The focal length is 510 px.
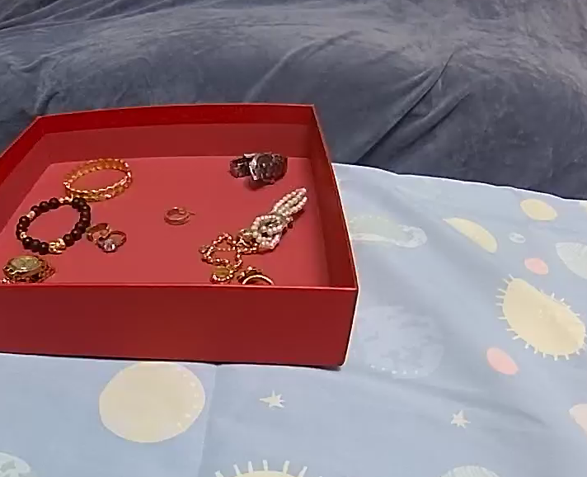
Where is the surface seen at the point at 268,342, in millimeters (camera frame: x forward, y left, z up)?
(238, 12, -49)

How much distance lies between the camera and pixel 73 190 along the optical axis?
1.213 feet

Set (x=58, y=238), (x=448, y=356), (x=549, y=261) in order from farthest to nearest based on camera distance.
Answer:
1. (x=549, y=261)
2. (x=58, y=238)
3. (x=448, y=356)

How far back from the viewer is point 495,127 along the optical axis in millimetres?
854

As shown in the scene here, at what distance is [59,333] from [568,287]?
33.6 centimetres

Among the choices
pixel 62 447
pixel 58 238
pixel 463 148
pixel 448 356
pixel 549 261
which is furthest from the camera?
pixel 463 148

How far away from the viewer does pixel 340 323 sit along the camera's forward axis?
0.231 metres

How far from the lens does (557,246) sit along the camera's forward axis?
0.376 metres

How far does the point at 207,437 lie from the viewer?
0.209 m

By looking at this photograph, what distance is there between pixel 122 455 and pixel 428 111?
79.0 cm

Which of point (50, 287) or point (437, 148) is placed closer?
point (50, 287)

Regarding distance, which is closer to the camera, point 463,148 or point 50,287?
point 50,287

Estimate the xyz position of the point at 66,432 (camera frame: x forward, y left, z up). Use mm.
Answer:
(202, 102, -87)

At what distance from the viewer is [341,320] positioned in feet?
0.753

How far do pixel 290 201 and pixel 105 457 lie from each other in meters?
0.211

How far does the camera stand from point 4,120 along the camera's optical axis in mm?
811

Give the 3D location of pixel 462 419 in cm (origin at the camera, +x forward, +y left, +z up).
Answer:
(23.1, -8.7, -8.3)

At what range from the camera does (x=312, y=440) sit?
214mm

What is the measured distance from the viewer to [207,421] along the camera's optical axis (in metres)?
0.217

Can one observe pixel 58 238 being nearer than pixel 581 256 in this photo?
Yes

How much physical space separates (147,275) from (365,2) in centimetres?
99.5

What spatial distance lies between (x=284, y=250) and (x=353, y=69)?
59.4cm

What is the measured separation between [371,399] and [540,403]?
0.098 meters
